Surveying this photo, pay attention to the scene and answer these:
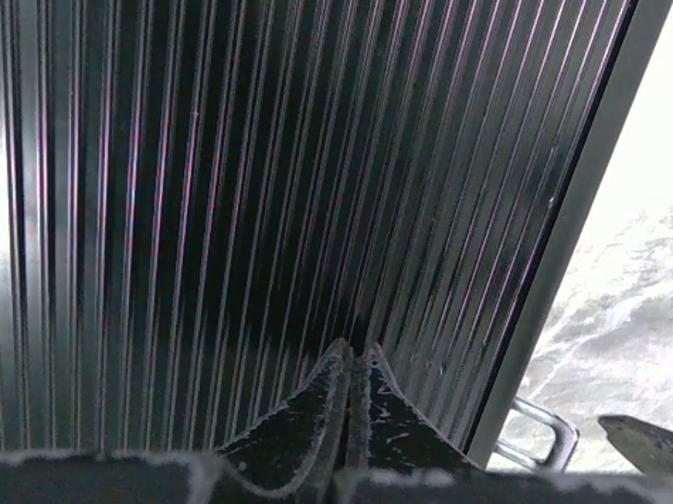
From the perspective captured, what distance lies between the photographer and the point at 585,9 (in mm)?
131

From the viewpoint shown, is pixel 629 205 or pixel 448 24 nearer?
pixel 448 24

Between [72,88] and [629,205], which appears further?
[629,205]

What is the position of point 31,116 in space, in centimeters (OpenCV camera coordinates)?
(-5.4, -2.4, 11.4)

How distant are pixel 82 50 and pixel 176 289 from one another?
0.164ft

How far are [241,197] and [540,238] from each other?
0.244ft

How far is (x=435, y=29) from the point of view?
0.411ft

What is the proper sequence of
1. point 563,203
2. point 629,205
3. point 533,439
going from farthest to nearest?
point 533,439 → point 629,205 → point 563,203

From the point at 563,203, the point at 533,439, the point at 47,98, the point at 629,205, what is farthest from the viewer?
the point at 533,439

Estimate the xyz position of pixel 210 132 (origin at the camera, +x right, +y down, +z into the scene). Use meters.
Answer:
(-0.024, -0.023, 0.122)

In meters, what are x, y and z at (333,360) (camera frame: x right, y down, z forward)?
(0.000, 0.023, 0.126)

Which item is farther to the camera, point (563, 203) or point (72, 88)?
point (563, 203)

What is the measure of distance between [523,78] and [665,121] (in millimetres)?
125

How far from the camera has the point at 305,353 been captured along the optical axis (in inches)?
5.84

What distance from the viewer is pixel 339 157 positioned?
0.131 metres

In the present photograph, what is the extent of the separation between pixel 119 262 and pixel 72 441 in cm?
4.7

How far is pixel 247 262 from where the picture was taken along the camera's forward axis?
0.136 meters

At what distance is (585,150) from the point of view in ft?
0.468

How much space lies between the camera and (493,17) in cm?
12.7

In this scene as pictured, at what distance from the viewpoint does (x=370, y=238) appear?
141mm

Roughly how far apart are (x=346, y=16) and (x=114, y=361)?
88 mm

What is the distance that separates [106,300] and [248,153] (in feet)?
0.142

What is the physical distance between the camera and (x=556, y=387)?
0.912 feet
